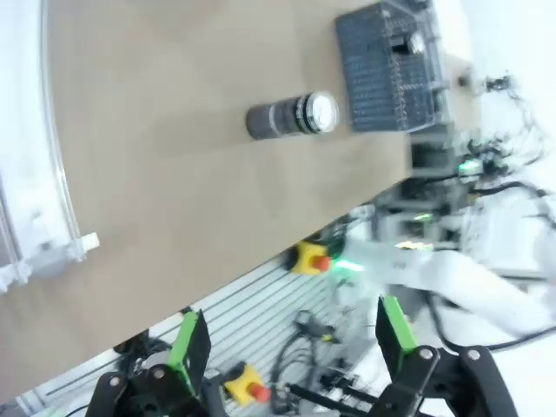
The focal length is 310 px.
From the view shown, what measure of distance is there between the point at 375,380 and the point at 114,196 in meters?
1.017

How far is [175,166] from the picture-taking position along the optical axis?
401mm

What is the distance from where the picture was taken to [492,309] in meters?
0.615

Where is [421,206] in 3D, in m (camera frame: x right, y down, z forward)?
(1.264, -0.171, 2.702)

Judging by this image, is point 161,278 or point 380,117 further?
point 380,117

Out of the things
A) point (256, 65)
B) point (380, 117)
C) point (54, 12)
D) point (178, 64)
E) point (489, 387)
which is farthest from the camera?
point (380, 117)

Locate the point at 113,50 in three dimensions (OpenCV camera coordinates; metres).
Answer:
(-0.213, -0.217, 0.309)

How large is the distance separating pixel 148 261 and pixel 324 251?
507mm

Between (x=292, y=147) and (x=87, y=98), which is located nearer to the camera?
(x=87, y=98)

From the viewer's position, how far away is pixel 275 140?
0.531m

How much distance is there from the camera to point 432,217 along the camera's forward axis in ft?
8.829

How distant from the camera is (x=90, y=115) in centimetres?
30.7

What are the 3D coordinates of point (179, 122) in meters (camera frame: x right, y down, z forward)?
(-0.143, -0.139, 0.396)

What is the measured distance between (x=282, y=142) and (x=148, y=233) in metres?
0.283

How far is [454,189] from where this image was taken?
8.125ft

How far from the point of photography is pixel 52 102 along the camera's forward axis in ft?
0.883

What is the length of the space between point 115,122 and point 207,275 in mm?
255

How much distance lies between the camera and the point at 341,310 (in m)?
1.003

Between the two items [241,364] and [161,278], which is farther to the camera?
[241,364]

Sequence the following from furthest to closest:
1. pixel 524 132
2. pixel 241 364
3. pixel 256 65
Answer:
pixel 524 132 > pixel 241 364 > pixel 256 65

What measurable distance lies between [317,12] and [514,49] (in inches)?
126.80

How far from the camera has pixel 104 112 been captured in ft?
1.047

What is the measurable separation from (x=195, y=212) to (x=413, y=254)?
2.017ft
